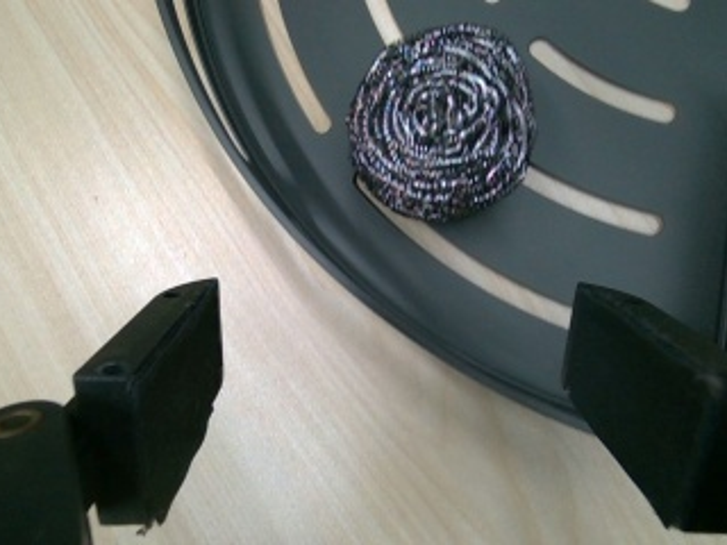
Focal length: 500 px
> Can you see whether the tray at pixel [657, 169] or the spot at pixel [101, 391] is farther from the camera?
the tray at pixel [657, 169]
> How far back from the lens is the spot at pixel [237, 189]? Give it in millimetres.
194 millimetres
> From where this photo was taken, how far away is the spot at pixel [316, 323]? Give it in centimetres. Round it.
19 centimetres
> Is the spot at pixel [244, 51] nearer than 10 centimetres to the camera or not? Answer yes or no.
no
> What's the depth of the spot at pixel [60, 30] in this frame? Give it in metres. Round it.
0.21 metres
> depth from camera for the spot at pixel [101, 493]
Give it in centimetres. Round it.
7 centimetres
